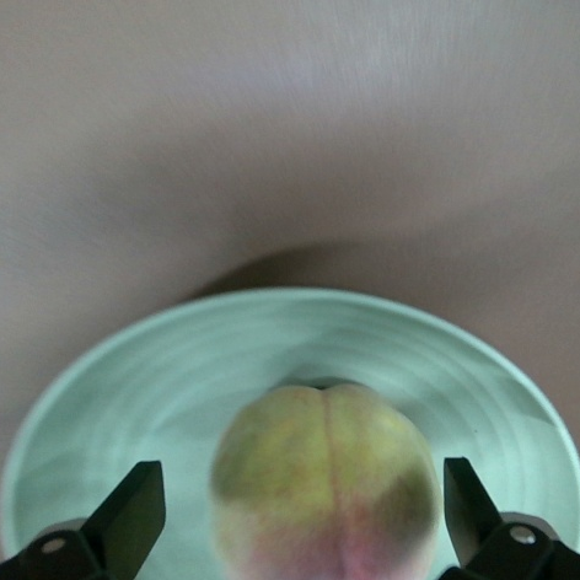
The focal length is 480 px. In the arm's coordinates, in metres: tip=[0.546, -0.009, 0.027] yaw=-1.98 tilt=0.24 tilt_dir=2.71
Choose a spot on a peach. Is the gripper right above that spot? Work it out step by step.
Peach: at (323, 485)
Spot straight below the gripper: (304, 469)
Offset right in the picture ≈ 0.007 m
Offset up in the picture ≈ 0.009 m (measured in the arm's xy plane; from this camera angle, the point appears below the landing spot)
Picture right, in the arm's axes = (cos(yaw), sin(yaw)) = (cos(-1.98), sin(-1.98)) = (-0.398, -0.917)
Picture up, in the arm's axes = (-sin(yaw), cos(yaw)) = (0.917, -0.398)
Move = offset right · picture right + offset up · picture up = 0.007 · (-0.398, -0.917) + 0.009 · (0.917, -0.398) = (0.005, -0.010) m
Target = tip + move = (0.546, -0.009) + (0.005, -0.010) = (0.551, -0.019) m
Length of the move = √(0.005² + (-0.010)²) = 0.011 m
Lined up (within 0.02 m)? 0.011 < 0.02, so yes
